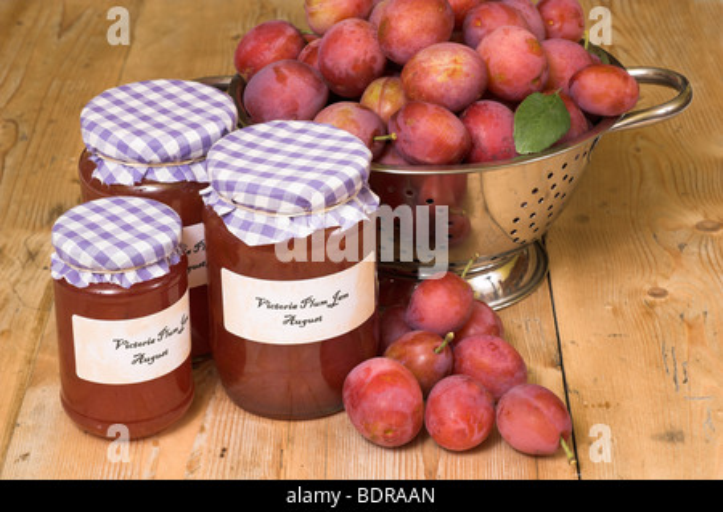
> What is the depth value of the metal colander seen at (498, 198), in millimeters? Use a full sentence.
The depth of the metal colander seen at (498, 198) is 1079 mm.
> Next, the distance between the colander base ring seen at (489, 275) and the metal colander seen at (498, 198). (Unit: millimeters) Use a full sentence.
The segment joining the colander base ring seen at (489, 275) and the metal colander seen at (498, 198) has a length of 82 mm.
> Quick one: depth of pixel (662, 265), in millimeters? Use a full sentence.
Seen from the camera, pixel (662, 265) lies at a depth of 1180 mm.
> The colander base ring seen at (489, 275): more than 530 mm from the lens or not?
Yes.
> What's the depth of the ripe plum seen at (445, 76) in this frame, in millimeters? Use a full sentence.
Seen from the camera, the ripe plum seen at (445, 76) lies at a depth of 1063 mm.
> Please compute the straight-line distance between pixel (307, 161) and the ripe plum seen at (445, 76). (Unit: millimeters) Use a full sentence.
The direct distance between pixel (307, 161) and the ripe plum seen at (445, 76) works out to 111 mm.
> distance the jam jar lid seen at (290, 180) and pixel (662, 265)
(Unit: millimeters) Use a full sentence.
Pixel (662, 265) lies at a distance from the jam jar lid seen at (290, 180) of about 307 mm.
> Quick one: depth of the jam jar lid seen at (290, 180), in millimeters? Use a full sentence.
In this image, the depth of the jam jar lid seen at (290, 180) is roughly 974 mm.
